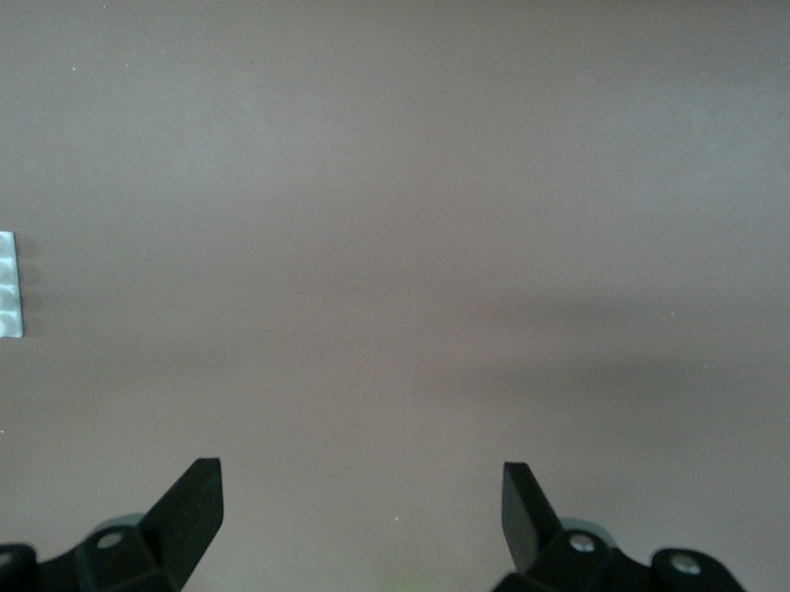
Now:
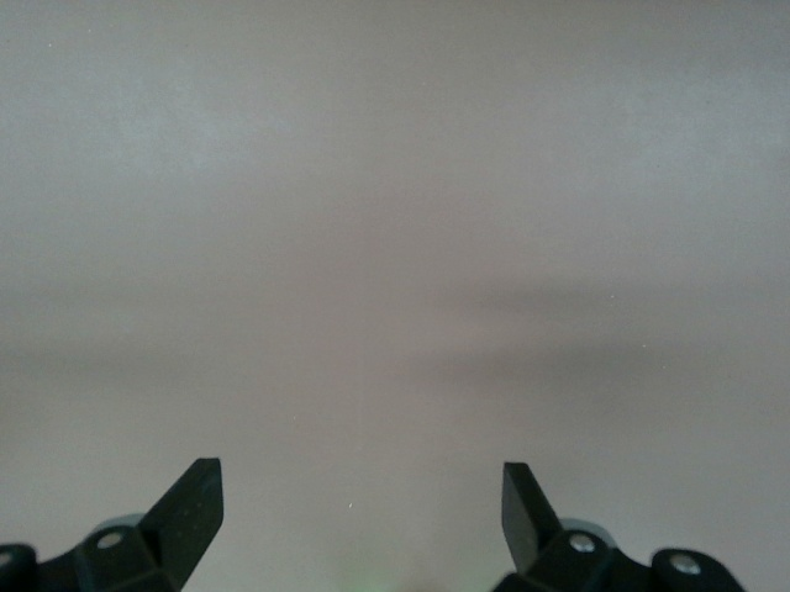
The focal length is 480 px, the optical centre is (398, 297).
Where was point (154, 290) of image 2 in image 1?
[213, 298]
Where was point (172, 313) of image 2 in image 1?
[228, 321]
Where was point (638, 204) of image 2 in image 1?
[702, 219]
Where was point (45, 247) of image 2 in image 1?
[113, 255]
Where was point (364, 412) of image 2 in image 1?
[413, 424]
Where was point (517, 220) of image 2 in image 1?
[574, 234]
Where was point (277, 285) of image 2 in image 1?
[331, 296]
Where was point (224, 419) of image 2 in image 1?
[274, 427]
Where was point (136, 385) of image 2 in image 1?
[192, 390]
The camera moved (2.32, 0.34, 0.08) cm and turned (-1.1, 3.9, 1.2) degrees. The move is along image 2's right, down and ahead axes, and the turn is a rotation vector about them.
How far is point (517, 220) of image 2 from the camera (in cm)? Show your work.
In image 1: (574, 234)
Lens distortion: small
Without the rotation = (574, 234) rotated by (1.1, -3.9, -1.2) degrees = (537, 223)
Parallax in x = 537 − 517 = 20 px
Pixels from centre = 537 − 398 = 139 px
Depth = (focal length × move right − pixels from centre × move ahead) ÷ parallax = (480 × 2.32 − 139 × 0.08) ÷ 20 = (1113.6 − 11.12) ÷ 20 = 1102.48 ÷ 20 = 55.1 cm
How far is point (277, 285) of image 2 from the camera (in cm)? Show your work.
In image 1: (331, 296)
Lens distortion: small
Without the rotation = (331, 296) rotated by (1.1, -3.9, -1.2) degrees = (297, 288)
Parallax in x = 297 − 277 = 20 px
Pixels from centre = 297 − 398 = -101 px
Depth = (focal length × move right − pixels from centre × move ahead) ÷ parallax = (480 × 2.32 − (-101) × 0.08) ÷ 20 = (1113.6 − (-8.08)) ÷ 20 = 1121.68 ÷ 20 = 56.1 cm
